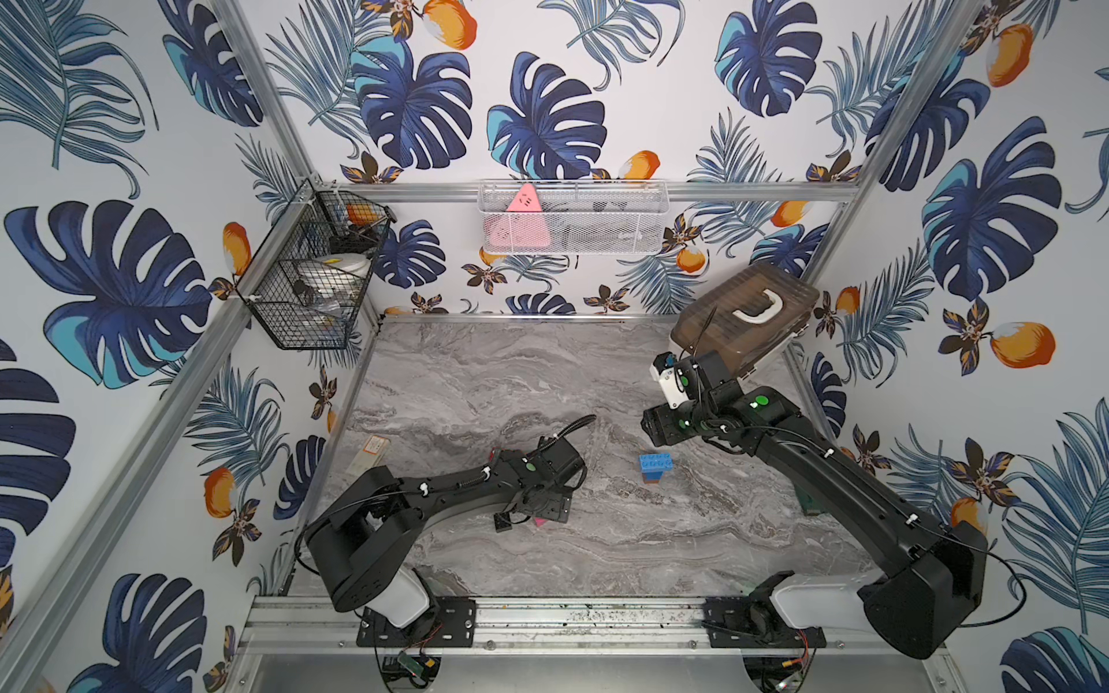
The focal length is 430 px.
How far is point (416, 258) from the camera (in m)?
1.121
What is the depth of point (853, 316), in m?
0.989
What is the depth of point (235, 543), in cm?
74.1
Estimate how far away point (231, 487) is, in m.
0.732
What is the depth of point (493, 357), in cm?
114.8
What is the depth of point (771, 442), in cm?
51.7
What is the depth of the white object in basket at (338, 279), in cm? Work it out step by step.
Actual size ≈ 11.0 cm
Edge pixels: (309, 279), (368, 279)
Size in the image = 368 - 309 = 59 px
Depth = focal length * actual size / size in the image = 430 * 11.0 / 59 = 80.2 cm
